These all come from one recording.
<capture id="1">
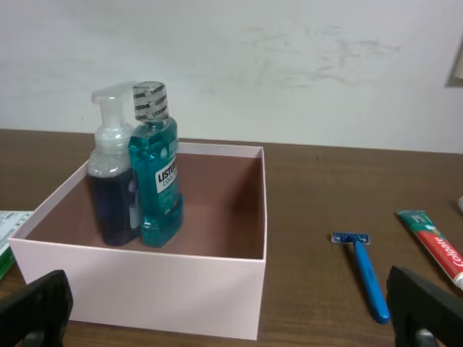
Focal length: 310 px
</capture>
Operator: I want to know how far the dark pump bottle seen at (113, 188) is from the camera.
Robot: 12.4 inches
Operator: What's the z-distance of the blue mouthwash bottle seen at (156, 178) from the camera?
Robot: 12.3 inches
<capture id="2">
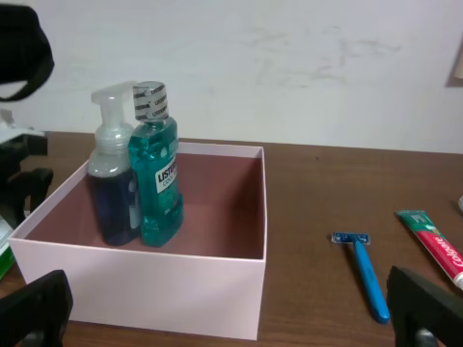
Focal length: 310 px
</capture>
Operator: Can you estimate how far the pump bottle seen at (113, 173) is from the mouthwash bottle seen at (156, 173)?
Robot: 1.7 inches
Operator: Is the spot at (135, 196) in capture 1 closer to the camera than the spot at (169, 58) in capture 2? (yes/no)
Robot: yes
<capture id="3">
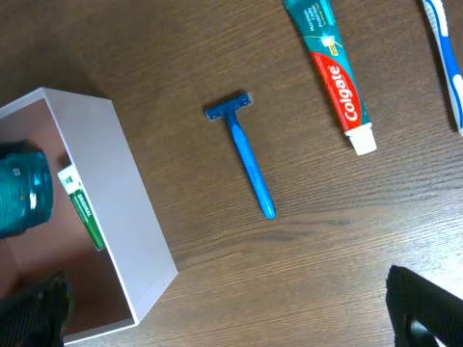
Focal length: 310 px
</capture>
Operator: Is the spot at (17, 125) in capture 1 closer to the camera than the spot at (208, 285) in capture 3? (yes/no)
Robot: no
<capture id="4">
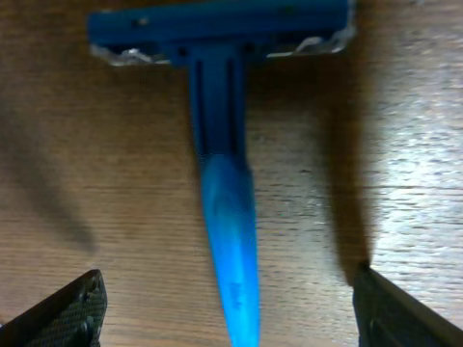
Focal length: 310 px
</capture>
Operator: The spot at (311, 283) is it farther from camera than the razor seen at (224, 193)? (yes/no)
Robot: yes
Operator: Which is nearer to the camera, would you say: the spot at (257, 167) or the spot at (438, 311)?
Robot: the spot at (257, 167)
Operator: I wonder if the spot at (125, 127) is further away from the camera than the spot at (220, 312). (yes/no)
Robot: no
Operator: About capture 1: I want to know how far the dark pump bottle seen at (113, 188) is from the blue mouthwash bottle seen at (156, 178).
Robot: 1.8 inches
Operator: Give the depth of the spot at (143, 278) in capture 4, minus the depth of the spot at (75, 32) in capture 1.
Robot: -17.6 inches
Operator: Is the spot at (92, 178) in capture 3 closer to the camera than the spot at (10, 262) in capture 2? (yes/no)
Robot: yes
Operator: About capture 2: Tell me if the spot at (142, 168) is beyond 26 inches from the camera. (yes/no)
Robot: no
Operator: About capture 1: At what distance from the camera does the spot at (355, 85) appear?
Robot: 22.3 inches
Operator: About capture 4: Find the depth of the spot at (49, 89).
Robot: 2.7 inches
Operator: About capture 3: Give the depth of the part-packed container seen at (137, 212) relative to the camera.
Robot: 11.2 inches
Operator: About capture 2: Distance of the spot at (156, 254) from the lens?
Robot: 8.5 inches
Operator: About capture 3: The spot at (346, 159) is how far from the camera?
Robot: 11.1 inches
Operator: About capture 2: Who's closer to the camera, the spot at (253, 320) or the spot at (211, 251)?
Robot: the spot at (253, 320)
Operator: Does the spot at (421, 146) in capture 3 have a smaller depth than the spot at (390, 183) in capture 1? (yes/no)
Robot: yes
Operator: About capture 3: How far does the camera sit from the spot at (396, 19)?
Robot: 10.2 inches
